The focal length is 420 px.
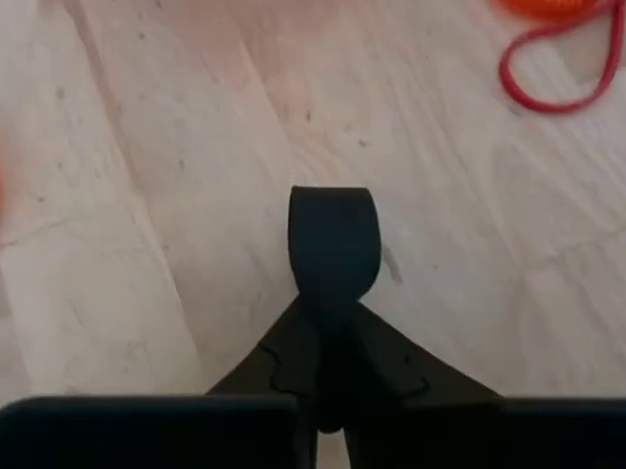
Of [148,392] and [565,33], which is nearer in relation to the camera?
[148,392]

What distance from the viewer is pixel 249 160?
12.9 cm

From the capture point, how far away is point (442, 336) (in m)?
0.12

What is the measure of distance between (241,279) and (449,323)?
0.197 feet

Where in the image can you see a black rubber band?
(333, 241)

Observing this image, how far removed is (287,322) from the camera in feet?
0.28

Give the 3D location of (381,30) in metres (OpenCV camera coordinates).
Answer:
(0.023, -0.068, 0.142)

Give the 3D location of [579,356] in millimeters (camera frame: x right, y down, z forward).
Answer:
(73, 34, 121)

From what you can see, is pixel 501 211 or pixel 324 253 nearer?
pixel 324 253

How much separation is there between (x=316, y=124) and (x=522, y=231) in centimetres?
6.9

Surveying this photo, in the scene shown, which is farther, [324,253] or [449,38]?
[449,38]

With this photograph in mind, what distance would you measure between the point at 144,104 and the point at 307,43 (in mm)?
57

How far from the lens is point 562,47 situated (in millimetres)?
144

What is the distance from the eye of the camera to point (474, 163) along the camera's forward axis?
133 mm

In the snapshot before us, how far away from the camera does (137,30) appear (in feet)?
0.45

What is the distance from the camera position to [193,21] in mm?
139

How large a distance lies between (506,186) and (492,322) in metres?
0.04

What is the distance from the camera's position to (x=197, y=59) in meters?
0.14
